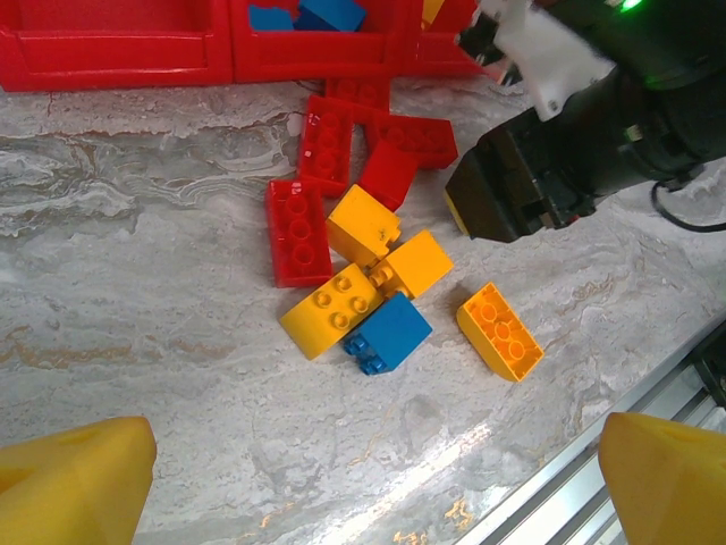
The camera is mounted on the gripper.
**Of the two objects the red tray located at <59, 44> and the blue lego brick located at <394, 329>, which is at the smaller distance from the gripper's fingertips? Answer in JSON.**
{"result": "blue lego brick"}

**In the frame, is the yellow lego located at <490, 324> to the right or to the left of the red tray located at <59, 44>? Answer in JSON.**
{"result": "right"}

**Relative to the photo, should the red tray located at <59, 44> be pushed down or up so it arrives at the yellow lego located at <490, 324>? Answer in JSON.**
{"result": "down"}

